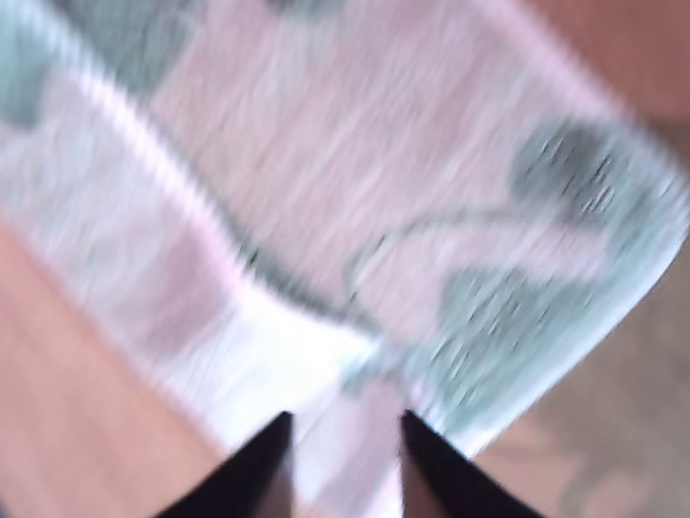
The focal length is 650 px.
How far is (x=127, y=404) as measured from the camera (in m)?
0.279

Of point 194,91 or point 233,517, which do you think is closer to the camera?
point 233,517

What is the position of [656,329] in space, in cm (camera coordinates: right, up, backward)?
(12.7, -2.9, -26.8)

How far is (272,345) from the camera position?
27.0cm

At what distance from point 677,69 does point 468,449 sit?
0.170 meters

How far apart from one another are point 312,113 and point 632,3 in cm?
12.5

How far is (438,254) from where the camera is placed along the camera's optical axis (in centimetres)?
26.4

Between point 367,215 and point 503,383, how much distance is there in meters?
0.090

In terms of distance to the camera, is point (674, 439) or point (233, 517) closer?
point (233, 517)

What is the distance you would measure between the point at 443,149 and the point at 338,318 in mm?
79

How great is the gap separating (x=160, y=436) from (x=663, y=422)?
0.214 m

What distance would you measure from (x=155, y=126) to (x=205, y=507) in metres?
0.198

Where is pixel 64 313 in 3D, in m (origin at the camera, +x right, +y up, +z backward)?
(-0.119, -0.023, -0.275)

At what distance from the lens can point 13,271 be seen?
10.74 inches

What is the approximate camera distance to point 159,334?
0.891ft

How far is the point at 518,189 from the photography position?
261mm

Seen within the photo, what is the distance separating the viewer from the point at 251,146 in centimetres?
25.8

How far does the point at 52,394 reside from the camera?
28.0cm

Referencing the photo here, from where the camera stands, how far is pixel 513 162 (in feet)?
0.851

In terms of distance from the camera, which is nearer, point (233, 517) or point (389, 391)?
point (233, 517)

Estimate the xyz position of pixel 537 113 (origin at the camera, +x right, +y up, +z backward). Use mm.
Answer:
(74, 56, -256)
